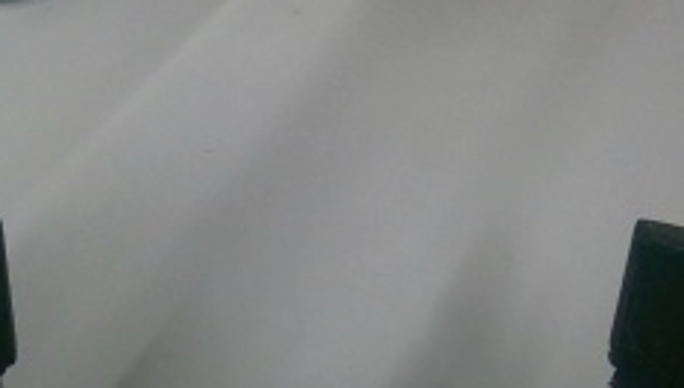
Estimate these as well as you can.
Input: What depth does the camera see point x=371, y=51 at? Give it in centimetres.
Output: The camera is 17 cm from point x=371, y=51.
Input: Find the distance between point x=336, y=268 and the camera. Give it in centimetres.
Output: About 14 cm from the camera.
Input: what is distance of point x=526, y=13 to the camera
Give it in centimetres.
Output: Around 19 cm.
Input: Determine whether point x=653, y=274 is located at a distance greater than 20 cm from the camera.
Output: no
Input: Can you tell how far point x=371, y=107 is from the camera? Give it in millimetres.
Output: That's 161 mm.
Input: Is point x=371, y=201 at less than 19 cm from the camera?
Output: yes
